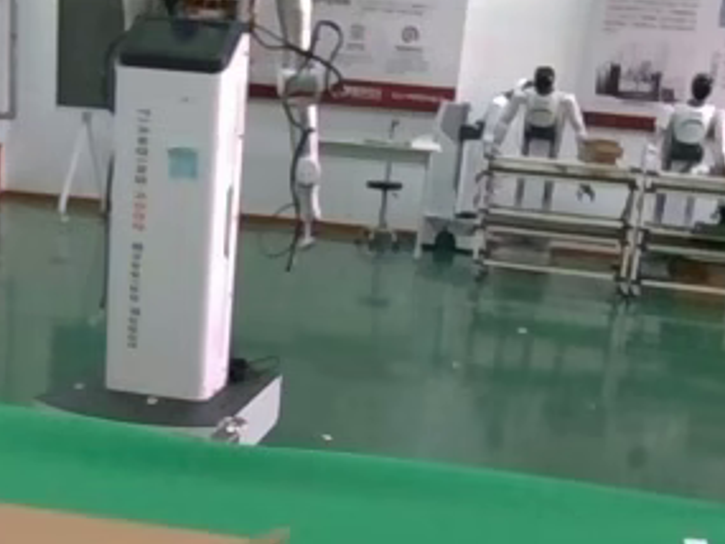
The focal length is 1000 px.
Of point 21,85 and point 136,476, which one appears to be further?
point 21,85

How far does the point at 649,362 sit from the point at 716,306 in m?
1.44

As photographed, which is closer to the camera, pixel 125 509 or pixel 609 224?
pixel 125 509

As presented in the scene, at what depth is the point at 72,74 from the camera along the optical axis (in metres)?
6.39

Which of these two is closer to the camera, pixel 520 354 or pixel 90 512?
pixel 90 512

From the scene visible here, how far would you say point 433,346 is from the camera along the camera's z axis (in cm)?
438.1

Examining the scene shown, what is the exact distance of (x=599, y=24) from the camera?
247.49 inches

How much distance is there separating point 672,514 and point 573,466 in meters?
2.48

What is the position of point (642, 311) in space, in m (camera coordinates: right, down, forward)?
(1.495, 0.219, 5.390)

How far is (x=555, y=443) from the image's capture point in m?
3.34

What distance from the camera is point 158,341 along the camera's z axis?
101.41 inches

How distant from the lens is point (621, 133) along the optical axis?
6.26 meters

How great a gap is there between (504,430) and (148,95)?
1.67m

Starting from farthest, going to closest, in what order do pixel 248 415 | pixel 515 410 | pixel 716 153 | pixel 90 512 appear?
pixel 716 153, pixel 515 410, pixel 248 415, pixel 90 512

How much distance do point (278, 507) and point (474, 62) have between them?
5.92 m

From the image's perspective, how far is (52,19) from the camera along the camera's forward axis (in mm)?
6748

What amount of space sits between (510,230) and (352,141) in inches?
46.37

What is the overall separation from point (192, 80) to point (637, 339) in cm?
303.3

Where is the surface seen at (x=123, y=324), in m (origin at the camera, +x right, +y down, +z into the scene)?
(-0.620, 0.137, 2.577)

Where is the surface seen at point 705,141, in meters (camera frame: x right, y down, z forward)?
(1.929, -0.723, 5.788)

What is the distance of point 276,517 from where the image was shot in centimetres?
68.4

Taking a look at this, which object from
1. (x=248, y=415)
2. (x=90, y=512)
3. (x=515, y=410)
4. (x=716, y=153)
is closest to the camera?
(x=90, y=512)

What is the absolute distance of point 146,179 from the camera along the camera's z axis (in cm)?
251.5
